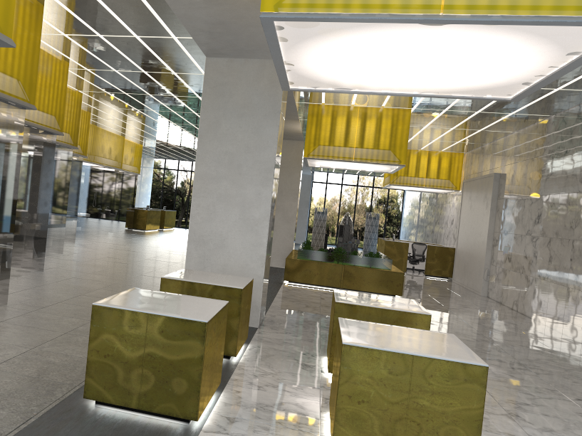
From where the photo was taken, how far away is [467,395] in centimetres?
618

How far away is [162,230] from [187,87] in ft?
89.1

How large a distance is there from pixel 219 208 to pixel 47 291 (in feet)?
14.5

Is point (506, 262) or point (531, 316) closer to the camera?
point (531, 316)

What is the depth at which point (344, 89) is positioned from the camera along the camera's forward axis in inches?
349

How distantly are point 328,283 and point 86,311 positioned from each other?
10424 mm

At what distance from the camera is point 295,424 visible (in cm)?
707

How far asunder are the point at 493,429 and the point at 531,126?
15.4m

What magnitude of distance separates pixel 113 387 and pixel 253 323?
613 cm

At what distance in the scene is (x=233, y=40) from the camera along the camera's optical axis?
11057 mm

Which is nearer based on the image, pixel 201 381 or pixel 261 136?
pixel 201 381

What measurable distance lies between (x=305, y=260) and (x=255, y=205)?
8.44 metres

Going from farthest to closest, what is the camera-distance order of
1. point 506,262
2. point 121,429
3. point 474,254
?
point 474,254
point 506,262
point 121,429

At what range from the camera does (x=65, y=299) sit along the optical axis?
1239 cm

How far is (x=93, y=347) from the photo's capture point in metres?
6.35

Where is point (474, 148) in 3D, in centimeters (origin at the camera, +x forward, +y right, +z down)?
(2864, 759, -301)

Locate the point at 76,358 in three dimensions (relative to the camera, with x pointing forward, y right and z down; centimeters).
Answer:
(813, -297, 199)

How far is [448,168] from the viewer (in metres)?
30.8

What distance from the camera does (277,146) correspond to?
488 inches

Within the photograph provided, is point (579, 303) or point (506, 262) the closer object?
point (579, 303)

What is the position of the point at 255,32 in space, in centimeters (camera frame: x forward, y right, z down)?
(1047, -60, -317)

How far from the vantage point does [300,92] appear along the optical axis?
60.4 ft

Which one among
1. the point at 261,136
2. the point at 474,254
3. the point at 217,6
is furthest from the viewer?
the point at 474,254
